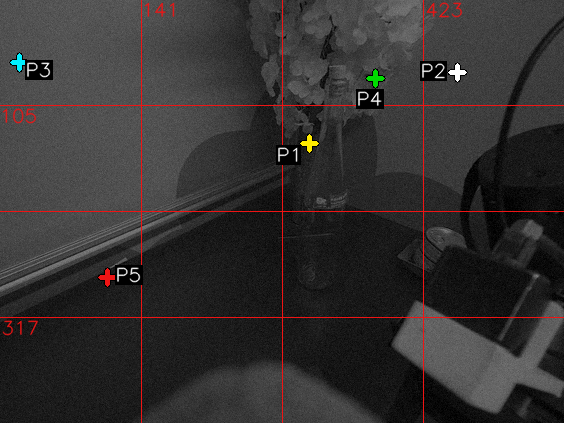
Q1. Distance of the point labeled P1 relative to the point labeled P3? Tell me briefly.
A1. Somewhere around 0.49 metres.

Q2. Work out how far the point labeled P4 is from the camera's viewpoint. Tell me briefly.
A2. Roughly 0.62 metres from the viewpoint.

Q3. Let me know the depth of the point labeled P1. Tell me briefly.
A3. Maybe 0.59 metres.

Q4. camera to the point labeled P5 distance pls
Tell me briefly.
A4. About 0.51 metres.

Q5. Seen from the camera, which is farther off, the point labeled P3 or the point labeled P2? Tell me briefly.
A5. The point labeled P2 is deeper.

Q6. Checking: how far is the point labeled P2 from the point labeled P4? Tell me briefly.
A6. About 0.16 metres apart.

